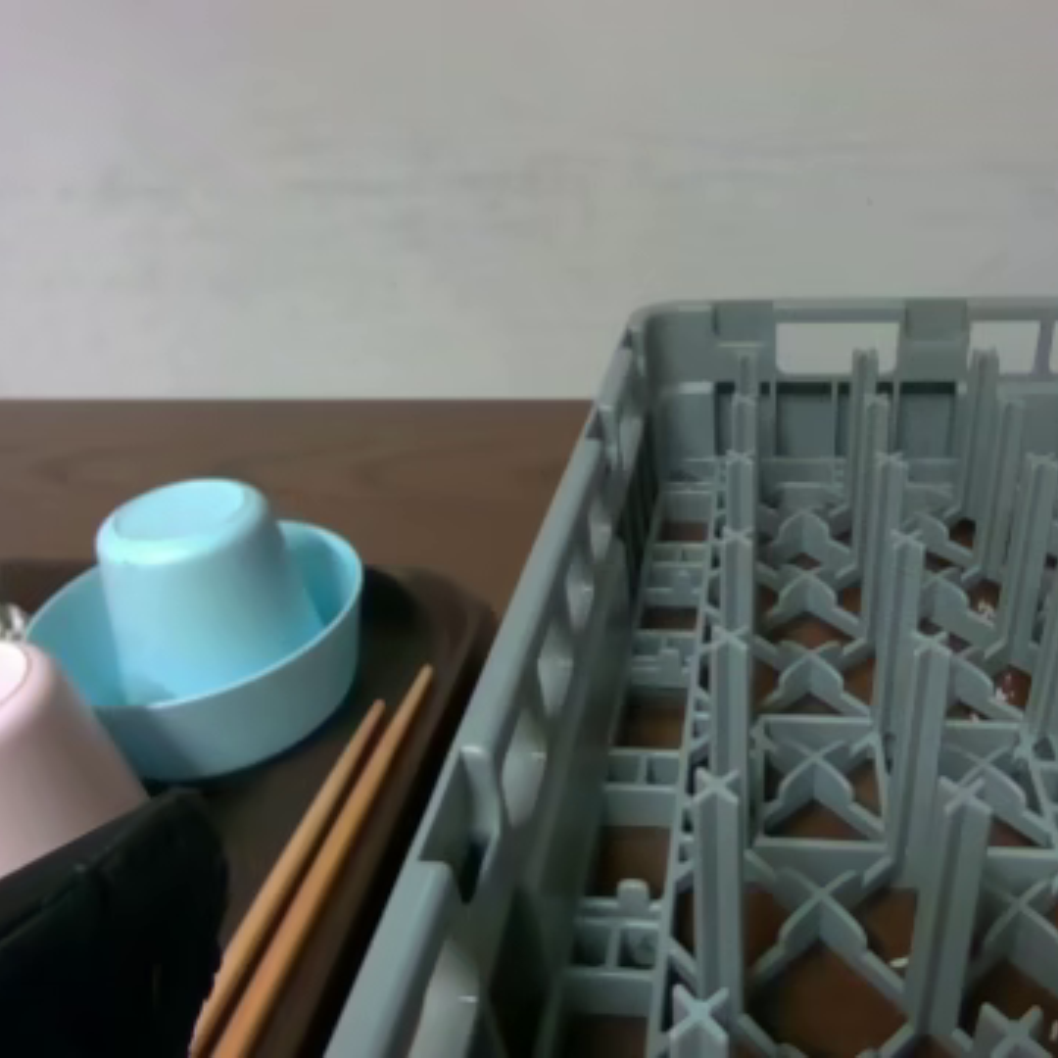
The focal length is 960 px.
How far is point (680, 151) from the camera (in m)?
0.53
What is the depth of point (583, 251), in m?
0.56
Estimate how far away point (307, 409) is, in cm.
61.8
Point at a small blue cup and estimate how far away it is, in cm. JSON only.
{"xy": [204, 589], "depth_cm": 31.4}
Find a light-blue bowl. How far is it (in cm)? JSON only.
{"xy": [198, 736], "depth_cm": 32.7}
